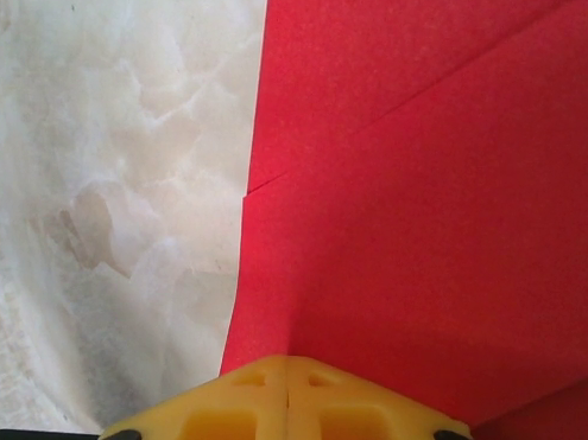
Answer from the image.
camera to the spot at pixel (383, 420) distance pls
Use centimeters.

7.0 cm

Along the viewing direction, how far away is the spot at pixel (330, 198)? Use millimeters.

75 mm

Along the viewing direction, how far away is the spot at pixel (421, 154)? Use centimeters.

6.3 cm

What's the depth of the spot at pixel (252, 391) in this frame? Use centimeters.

7.5 cm

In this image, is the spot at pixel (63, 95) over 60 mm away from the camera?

yes

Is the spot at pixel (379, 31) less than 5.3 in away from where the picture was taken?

yes

